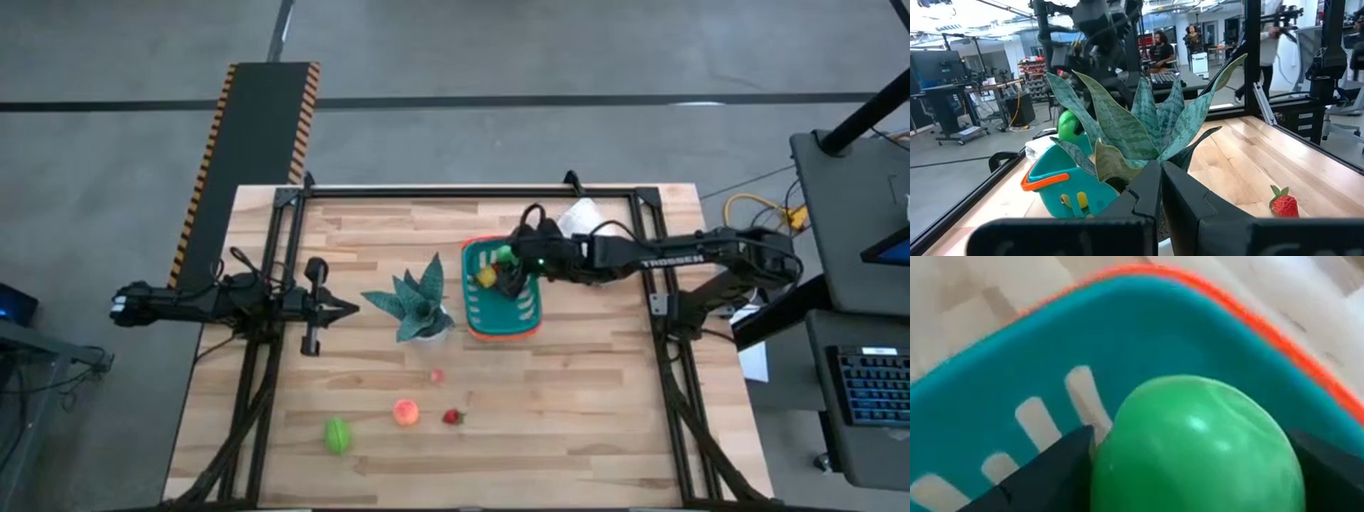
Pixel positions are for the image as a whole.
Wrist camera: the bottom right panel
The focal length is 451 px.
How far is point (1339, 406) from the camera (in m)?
0.158
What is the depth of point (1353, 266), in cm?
30.6
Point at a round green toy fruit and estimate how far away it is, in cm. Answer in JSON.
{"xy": [1196, 494], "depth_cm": 7.8}
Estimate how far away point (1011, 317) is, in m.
0.281
